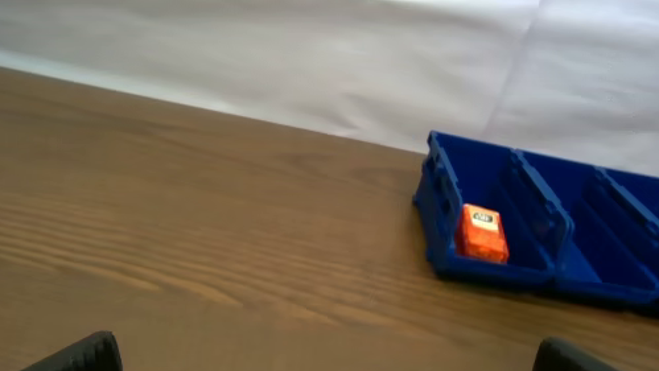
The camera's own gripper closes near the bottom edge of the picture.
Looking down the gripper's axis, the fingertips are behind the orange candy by 26.0 centimetres.
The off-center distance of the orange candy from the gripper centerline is 12.7 centimetres to the right.
